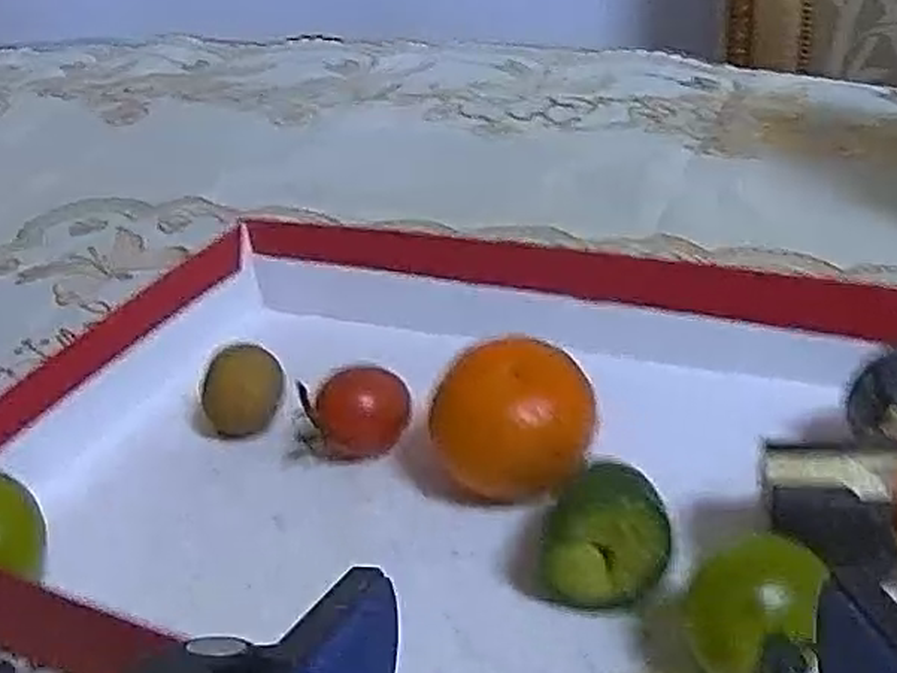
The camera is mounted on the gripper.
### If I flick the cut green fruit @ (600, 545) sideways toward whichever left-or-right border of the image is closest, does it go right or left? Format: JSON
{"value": "right"}

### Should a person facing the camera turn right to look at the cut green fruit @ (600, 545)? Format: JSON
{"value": "no"}

